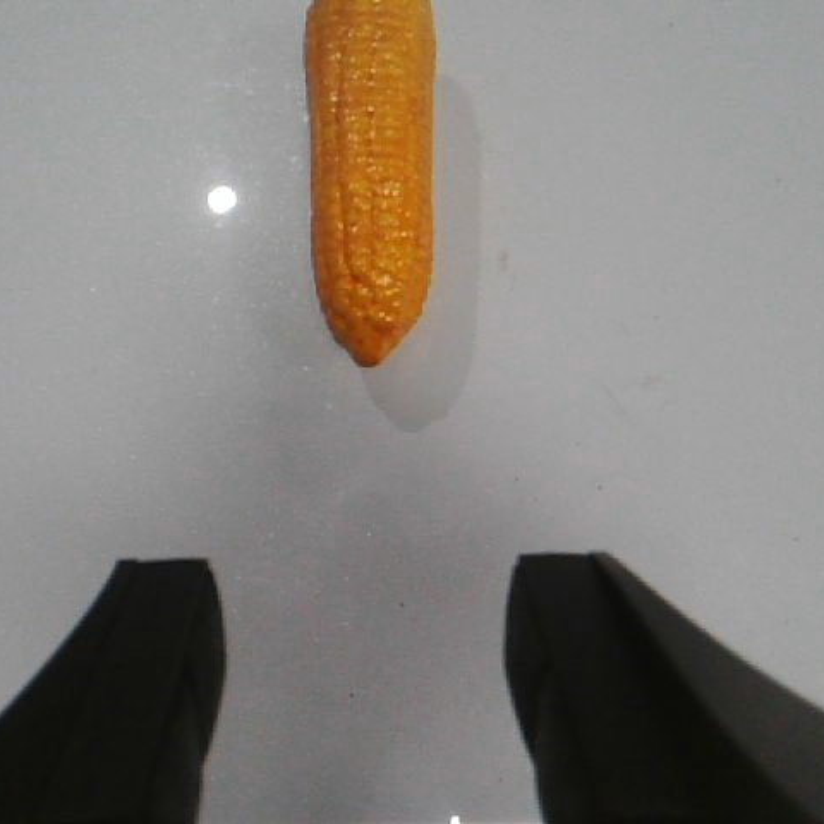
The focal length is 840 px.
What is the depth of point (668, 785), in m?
0.076
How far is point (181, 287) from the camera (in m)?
0.301
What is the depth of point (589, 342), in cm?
27.4
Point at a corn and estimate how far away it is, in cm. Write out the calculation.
Pixel: (369, 47)
Opposite edges: (311, 182), (431, 182)
Size in pixels = 431 - 311 = 120 px
Physical size: about 3.7 cm
Depth = focal length * physical size / size in pixels = 840 * 3.7 / 120 = 25.9 cm
